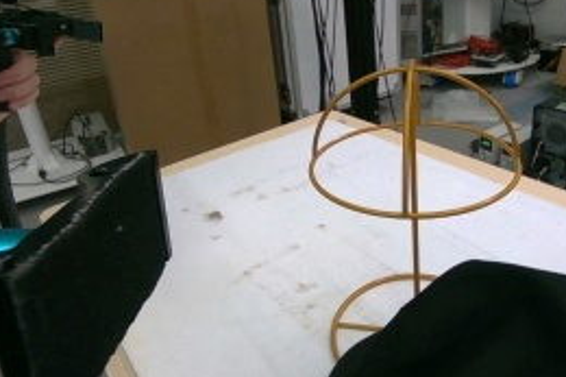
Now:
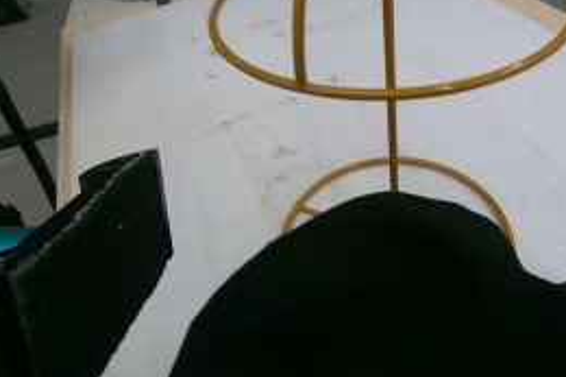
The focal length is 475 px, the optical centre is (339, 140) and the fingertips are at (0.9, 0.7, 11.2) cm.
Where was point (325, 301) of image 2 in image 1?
[458, 323]
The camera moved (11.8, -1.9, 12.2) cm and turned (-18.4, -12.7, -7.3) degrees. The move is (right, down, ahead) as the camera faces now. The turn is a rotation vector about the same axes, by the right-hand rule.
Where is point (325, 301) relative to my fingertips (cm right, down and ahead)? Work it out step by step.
Match in image 1: (458, 323)
Lens distortion: small
Corrected for the turn = (458, 323) rotated by (18.4, 12.7, 7.3) degrees = (550, 189)
Shift in x = 550 - 325 = 225 px
Pixels from centre = 550 - 339 = 211 px
Depth = (focal length * move right - pixels from centre * move ahead) / shift = (475 * 11.8 - 211 * 12.2) / 225 = (5605 - 2574.2) / 225 = 3030.8 / 225 = 13.5 cm
Right of the camera = (x - centre x) * depth / focal length = (325 - 339) * 13.5 / 475 = -0.4 cm
Down from the camera = (y - centre y) * depth / focal length = (301 - 140) * 13.5 / 475 = 4.6 cm
Offset = (right, down, depth) - fingertips = (-0.4, 4.6, 13.5) - (0.9, 0.7, 11.2) = (-1.3, 3.9, 2.3) cm
Between the fingers? no
